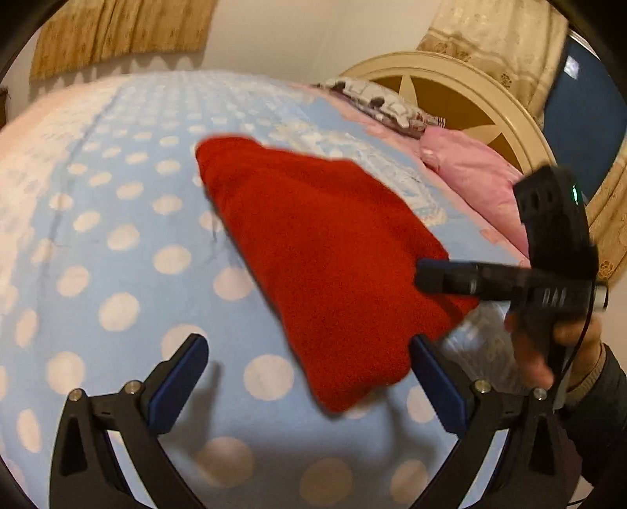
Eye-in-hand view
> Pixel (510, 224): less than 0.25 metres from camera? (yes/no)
no
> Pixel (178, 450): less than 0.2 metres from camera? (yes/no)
yes
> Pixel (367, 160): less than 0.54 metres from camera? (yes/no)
yes
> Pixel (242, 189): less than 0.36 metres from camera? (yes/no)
yes
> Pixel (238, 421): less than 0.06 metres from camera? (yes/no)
no
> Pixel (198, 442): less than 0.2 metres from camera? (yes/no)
yes
